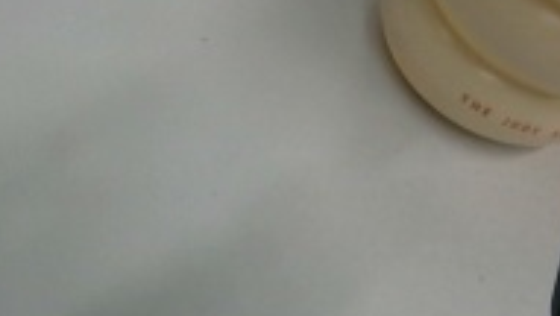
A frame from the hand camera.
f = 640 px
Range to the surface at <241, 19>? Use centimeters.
Estimated at 25.4 cm.
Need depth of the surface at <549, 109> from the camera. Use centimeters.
The camera is 23.9 cm from the surface at <549, 109>.
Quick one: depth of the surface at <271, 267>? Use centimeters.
Roughly 20.9 cm from the viewpoint.
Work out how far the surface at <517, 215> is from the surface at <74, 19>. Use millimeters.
181 mm
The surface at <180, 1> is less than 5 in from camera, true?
Nope
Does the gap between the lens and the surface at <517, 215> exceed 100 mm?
Yep
